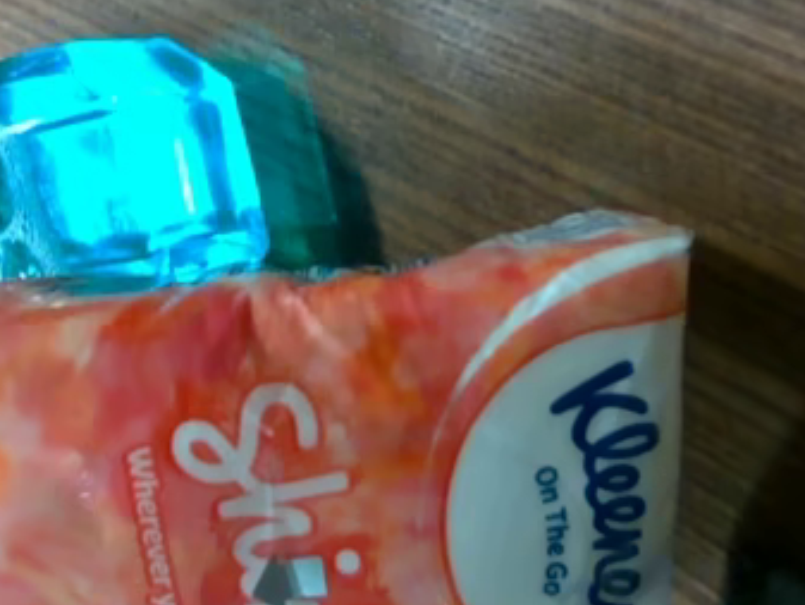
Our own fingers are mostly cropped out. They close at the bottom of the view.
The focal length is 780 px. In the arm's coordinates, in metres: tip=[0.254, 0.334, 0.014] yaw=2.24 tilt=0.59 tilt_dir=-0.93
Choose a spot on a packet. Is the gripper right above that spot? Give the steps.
Packet: pixel (309, 489)
Going straight down, the gripper lands at: (352, 578)
Gap right in the picture: about 0.006 m (as if seen from straight overhead; perspective puts the point's pixel left of the landing spot)
Gap up in the picture: about 0.026 m
Picture right, in the arm's axes = (cos(yaw), sin(yaw)) = (cos(2.24), sin(2.24)) = (-0.620, 0.784)
Picture up, in the arm's axes = (-sin(yaw), cos(yaw)) = (-0.784, -0.620)
Move = gap right * picture right + gap up * picture up = 0.006 * (-0.620, 0.784) + 0.026 * (-0.784, -0.620) = (-0.024, -0.011) m
Goal = tip + move = (0.254, 0.334) + (-0.024, -0.011) = (0.230, 0.323) m
Length of the move = sqrt((-0.024)^2 + (-0.011)^2) = 0.026 m
Lined up (within 0.02 m)? 0.026 >= 0.02, so no
